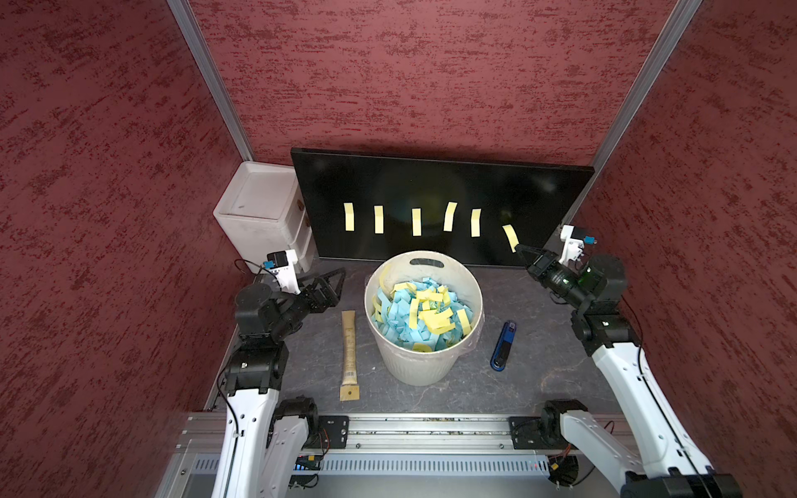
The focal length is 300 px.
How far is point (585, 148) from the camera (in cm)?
102.3
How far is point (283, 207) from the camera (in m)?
0.92
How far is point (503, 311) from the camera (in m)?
0.98
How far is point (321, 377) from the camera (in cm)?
84.3
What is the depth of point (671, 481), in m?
0.37
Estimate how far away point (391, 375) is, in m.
0.84
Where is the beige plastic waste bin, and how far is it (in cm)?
(412, 367), 68.7 cm
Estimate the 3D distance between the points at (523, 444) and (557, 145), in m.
0.89
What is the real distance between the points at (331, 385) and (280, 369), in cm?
37.4
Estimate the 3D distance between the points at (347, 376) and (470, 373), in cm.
34.5
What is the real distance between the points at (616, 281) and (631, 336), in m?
0.10
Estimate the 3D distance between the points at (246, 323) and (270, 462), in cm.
27.2
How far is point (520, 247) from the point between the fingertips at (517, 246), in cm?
1.0
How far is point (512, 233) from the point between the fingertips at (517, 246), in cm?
3.4
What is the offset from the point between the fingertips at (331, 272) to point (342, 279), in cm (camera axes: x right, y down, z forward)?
3.5, 1.1, -4.5
